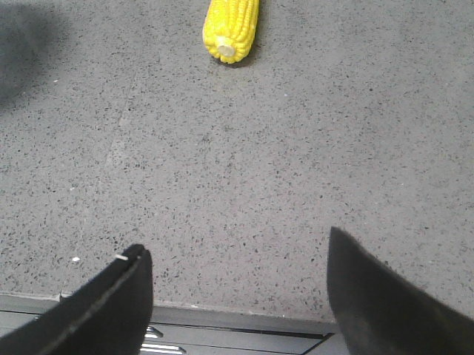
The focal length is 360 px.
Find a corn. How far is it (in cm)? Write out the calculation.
Position in the image: (229, 27)
Opposite edges: (203, 29), (254, 32)
Apparent span = √((254 − 203)² + (32 − 29)²) = 51 px
True span ≈ 5.1 cm
Depth = focal length × true span / apparent span = 360 × 5.1 / 51 = 36.0 cm
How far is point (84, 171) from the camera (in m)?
0.317
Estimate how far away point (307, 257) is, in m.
0.272
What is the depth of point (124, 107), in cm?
35.5
